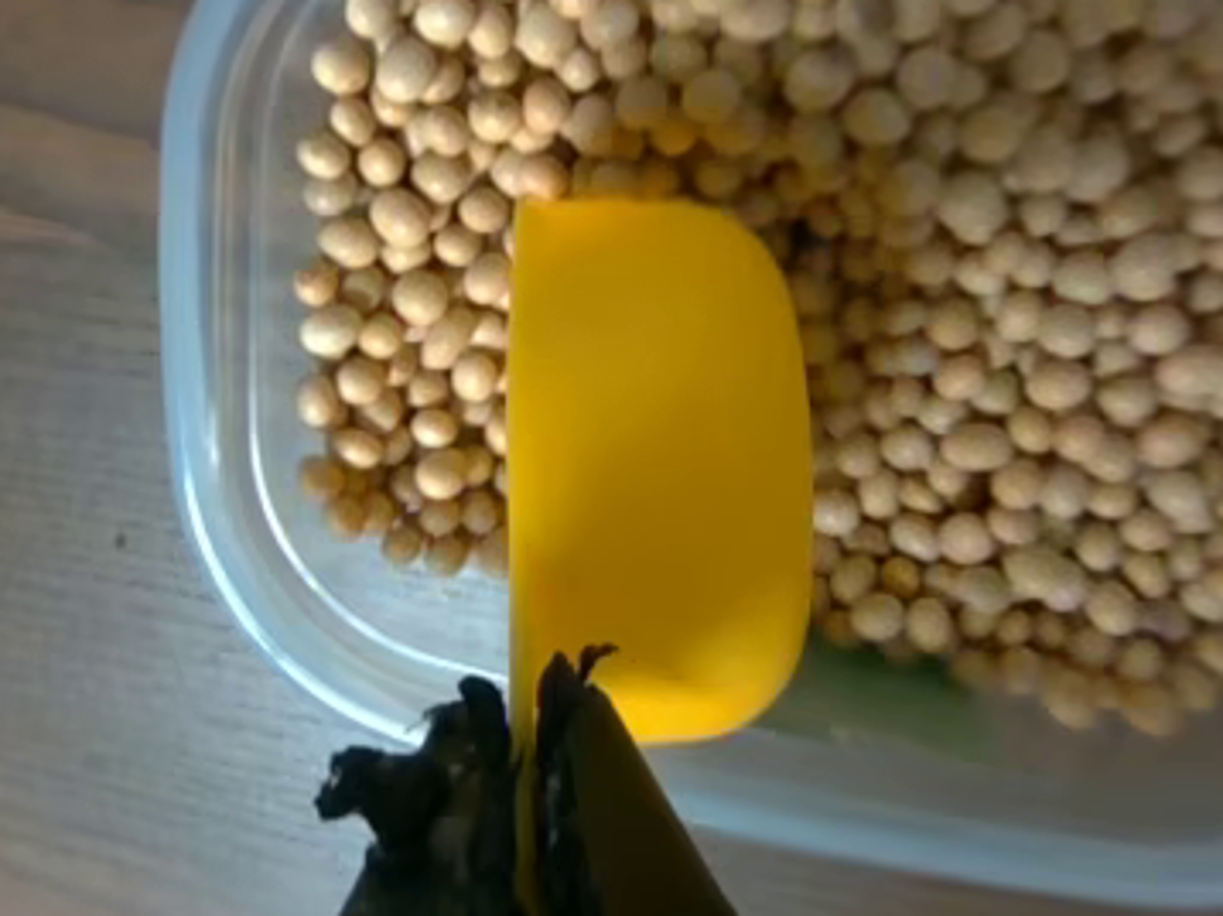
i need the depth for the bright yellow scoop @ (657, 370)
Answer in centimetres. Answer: roughly 12 centimetres
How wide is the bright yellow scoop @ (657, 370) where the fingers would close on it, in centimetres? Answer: roughly 3 centimetres
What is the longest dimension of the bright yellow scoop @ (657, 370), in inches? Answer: roughly 2 inches
